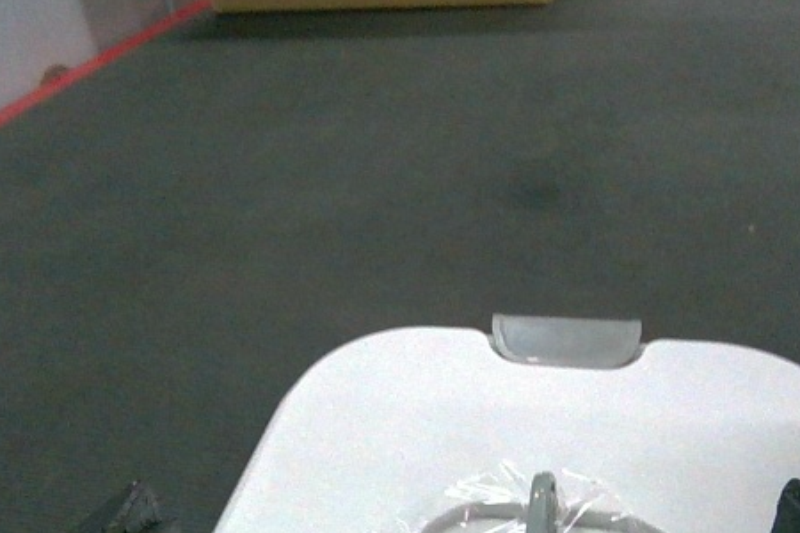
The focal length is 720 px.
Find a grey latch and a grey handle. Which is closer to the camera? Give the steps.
Grey latch: pixel (584, 343), depth ≈ 31.4 cm
Grey handle: pixel (541, 510), depth ≈ 23.8 cm
Compare the depths: 23.8 < 31.4
Answer: grey handle
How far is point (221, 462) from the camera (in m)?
0.30
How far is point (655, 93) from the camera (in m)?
0.59
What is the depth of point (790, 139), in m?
0.49
